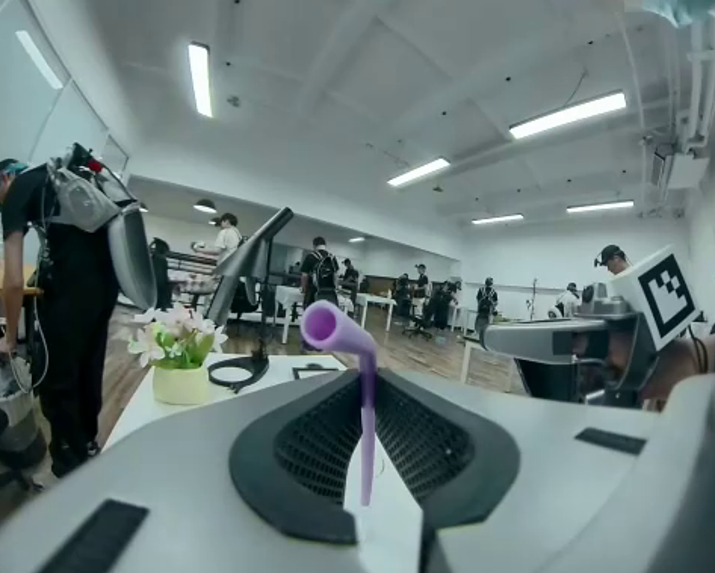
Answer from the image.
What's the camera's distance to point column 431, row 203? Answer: 558.1 cm or so.
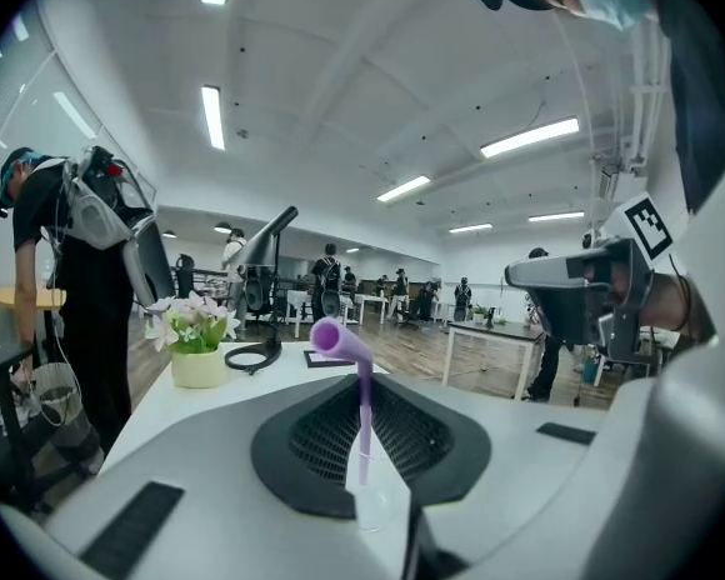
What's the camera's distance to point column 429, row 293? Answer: 519.4 cm or so.
